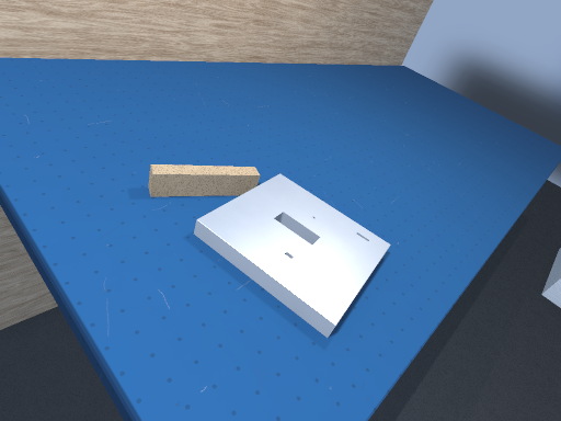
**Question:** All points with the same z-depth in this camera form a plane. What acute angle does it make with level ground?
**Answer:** about 54°

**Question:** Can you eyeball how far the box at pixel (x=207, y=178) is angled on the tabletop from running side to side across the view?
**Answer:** about 24°

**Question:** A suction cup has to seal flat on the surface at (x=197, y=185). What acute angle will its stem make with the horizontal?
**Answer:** about 0°

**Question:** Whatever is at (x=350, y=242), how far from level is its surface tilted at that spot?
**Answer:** about 0°

